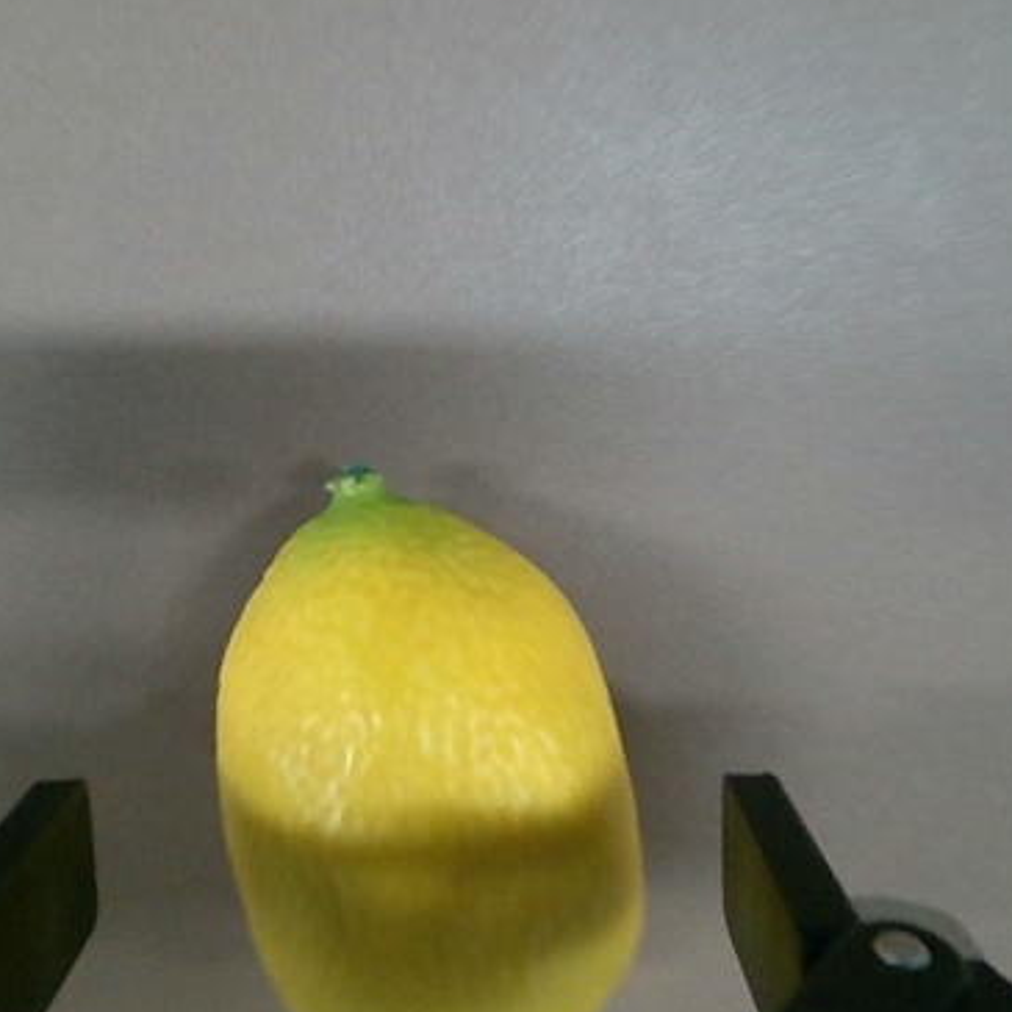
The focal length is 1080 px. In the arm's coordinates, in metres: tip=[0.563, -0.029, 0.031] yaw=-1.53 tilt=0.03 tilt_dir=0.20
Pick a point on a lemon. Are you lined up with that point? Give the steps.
Lemon: at (433, 788)
Going straight down, the gripper lands at: (410, 794)
Gap right in the picture ≈ 0.005 m
Gap up in the picture ≈ 0.014 m
Picture right, in the arm's axes = (cos(yaw), sin(yaw)) = (cos(-1.53), sin(-1.53)) = (0.041, -0.999)
Picture up, in the arm's axes = (-sin(yaw), cos(yaw)) = (0.999, 0.041)
Move = gap right × picture right + gap up × picture up = 0.005 × (0.041, -0.999) + 0.014 × (0.999, 0.041) = (0.014, -0.004) m
Goal = tip + move = (0.563, -0.029) + (0.014, -0.004) = (0.577, -0.033) m
Distance to move = √(0.014² + (-0.004)²) = 0.015 m
Lined up (within 0.02 m)? 0.015 < 0.02, so yes
